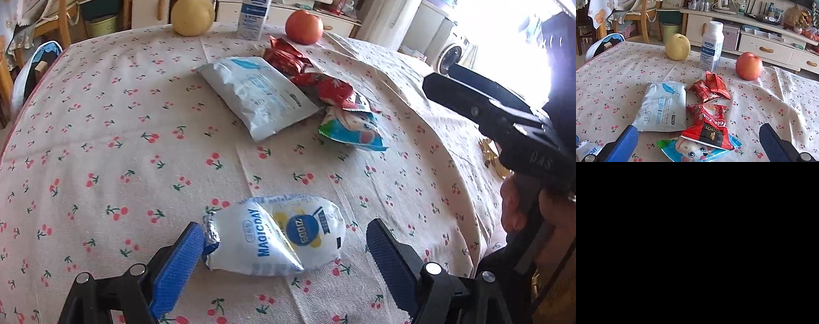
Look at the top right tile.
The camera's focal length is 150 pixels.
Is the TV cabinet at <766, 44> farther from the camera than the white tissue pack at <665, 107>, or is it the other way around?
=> The TV cabinet.
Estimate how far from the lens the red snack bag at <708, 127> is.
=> 214 millimetres.
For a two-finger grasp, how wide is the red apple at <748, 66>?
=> 77 millimetres.
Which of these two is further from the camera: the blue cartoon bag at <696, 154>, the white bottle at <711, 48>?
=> The white bottle.
